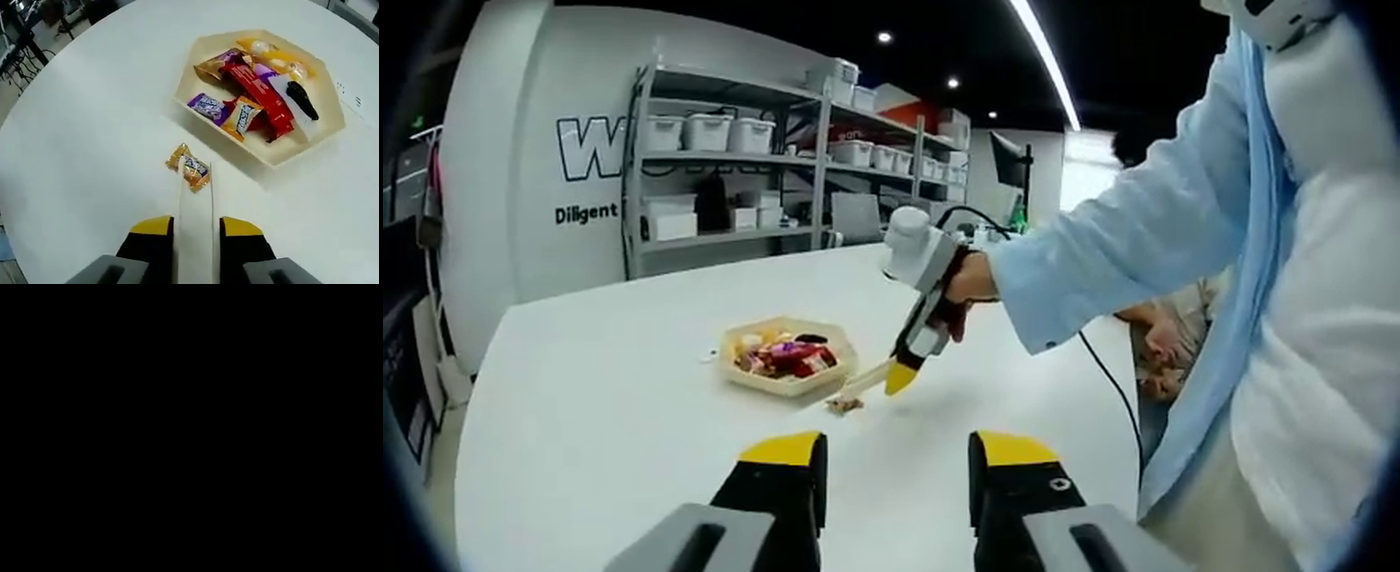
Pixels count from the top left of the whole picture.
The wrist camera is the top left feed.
The wrapped candy near (187,166) is how far from the camera? Measure in centimeters. Number only.
16.0
How far into the scene is the white table near (79,142), counting from the camera? Measure in centimeters. Number only.
20.0
distance the hexagonal tray near (328,130) and the wrapped candy near (187,166)
Measure in centimeters. Number only.
15.8
Checking: how far is pixel (119,72) from my camera right now? Measure in centimeters. Number only.
24.9
Which has the lower depth value, pixel (296,206) or pixel (52,198)?
pixel (296,206)
Determine whether pixel (92,143) is positioned at a distance of less than 28 centimetres from the camera. Write 1 for yes and 0 for no.
1
Let me check the distance from pixel (52,198) to the white table near (79,142). Measure in centimeters. Number only.
9.2
